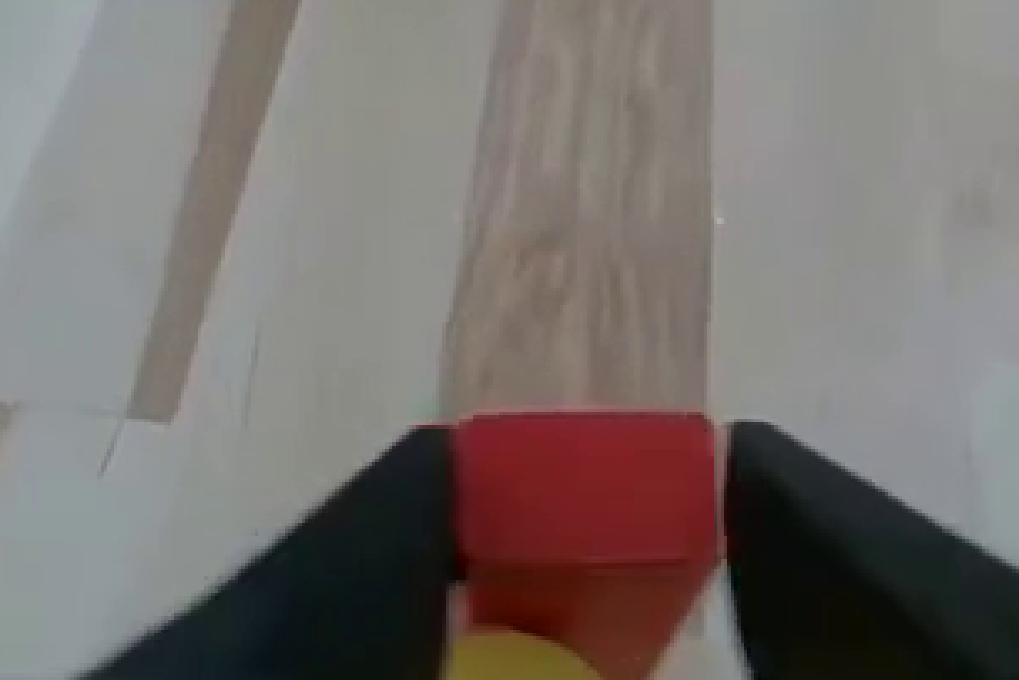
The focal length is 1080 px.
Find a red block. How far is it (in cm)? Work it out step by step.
Pixel: (588, 484)
Opposite edges: (467, 557), (718, 557)
Size in pixels = 718 − 467 = 251 px
Physical size ≈ 2.1 cm
Depth = focal length × physical size / size in pixels = 1080 × 2.1 / 251 = 9.0 cm
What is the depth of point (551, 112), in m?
0.22
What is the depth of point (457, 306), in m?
0.20
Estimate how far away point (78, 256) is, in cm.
20.3
